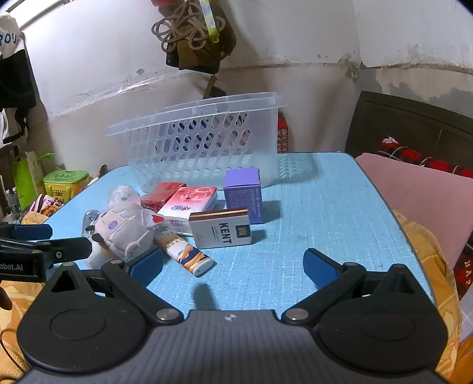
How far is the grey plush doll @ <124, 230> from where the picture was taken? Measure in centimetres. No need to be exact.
18 cm.
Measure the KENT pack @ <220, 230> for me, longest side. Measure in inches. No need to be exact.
2 in.
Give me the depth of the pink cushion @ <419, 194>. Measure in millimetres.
493 mm.
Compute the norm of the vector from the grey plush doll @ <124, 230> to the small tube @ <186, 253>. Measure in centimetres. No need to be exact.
6 cm.
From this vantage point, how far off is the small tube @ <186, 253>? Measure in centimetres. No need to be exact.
20 cm.
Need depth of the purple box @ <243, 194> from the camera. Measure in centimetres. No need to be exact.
22 cm.
